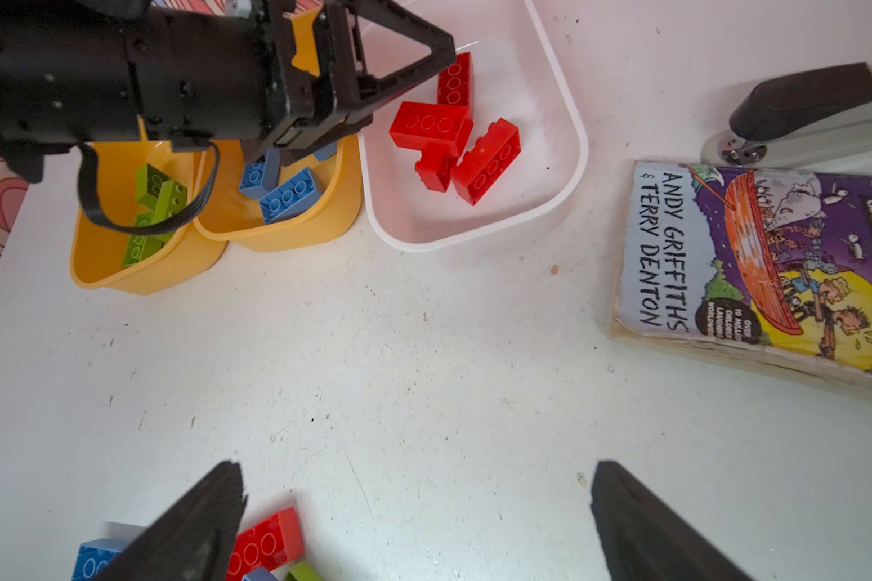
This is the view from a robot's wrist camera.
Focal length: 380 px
Question: How far off are the gripper fingertips from the paperback book near (800, 281)?
A) 262 millimeters
B) 119 millimeters
C) 80 millimeters
D) 176 millimeters
Answer: A

Question: Does the end effector need a leftward or rightward shift to align with the stapler near (830, 99)?
A) left
B) right
Answer: B

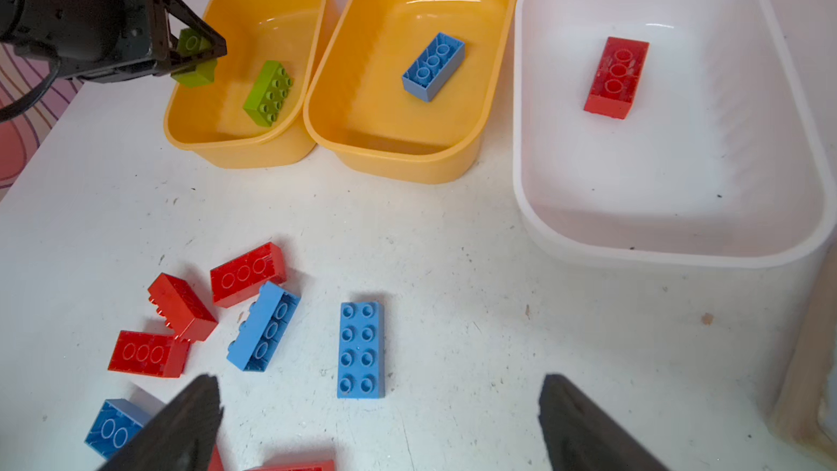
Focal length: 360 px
Question: How far off are the gripper fingertips from the white tub near (801, 180)?
A) 531 millimeters
B) 1021 millimeters
C) 144 millimeters
D) 276 millimeters
Answer: D

